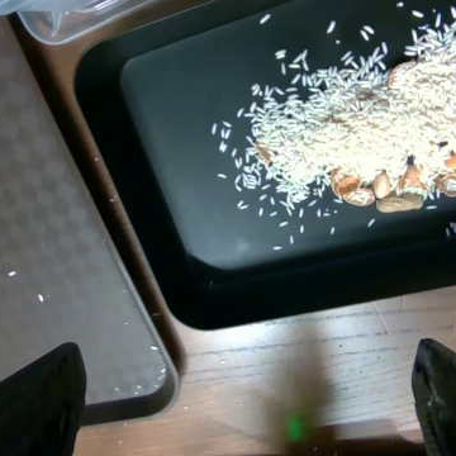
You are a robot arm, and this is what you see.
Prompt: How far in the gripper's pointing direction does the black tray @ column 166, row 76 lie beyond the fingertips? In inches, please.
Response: 8 in

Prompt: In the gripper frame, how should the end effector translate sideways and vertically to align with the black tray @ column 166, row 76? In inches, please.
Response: Left by 2 in; up by 2 in

